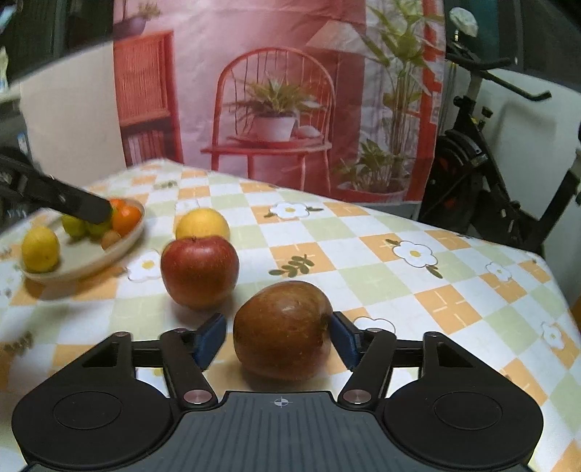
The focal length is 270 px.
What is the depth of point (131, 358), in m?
0.070
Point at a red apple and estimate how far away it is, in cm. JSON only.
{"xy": [199, 271], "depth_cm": 18.4}
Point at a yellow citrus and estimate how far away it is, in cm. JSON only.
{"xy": [203, 225], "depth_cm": 24.0}
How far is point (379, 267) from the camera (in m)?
0.268
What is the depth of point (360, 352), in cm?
9.2
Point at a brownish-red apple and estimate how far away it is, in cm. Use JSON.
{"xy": [281, 326], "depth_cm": 12.5}
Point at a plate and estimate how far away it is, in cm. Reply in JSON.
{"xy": [84, 254], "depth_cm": 27.4}
